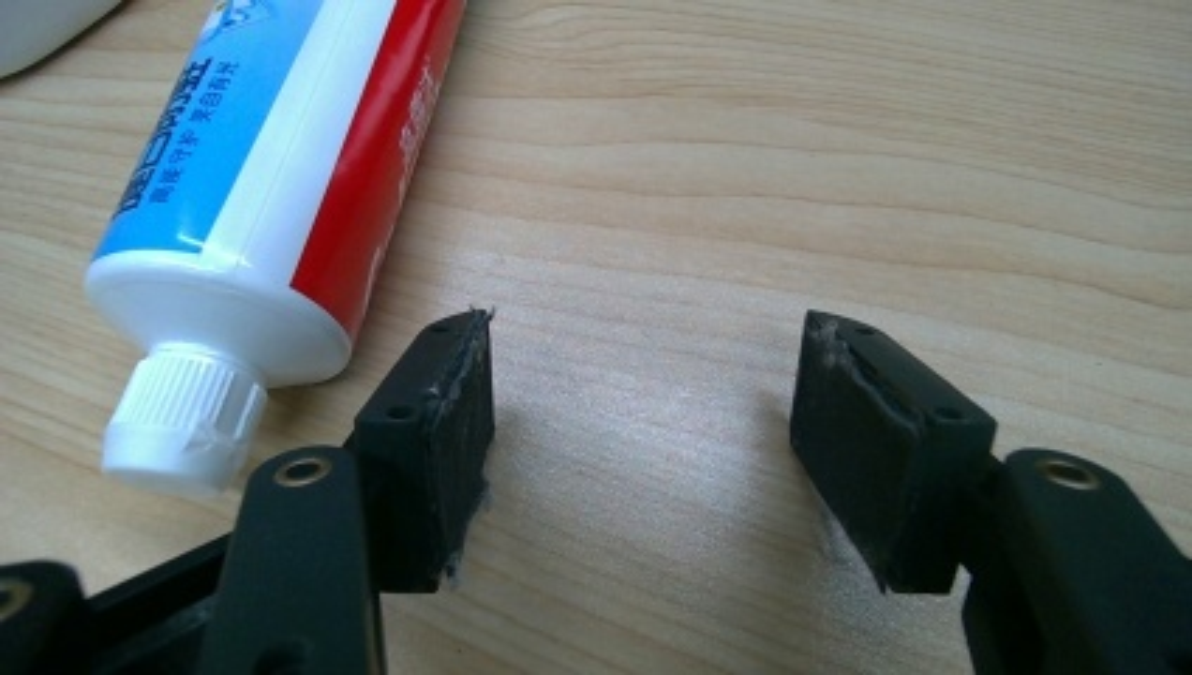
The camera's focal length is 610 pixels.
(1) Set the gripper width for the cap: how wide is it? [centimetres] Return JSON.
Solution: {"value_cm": 1.7}
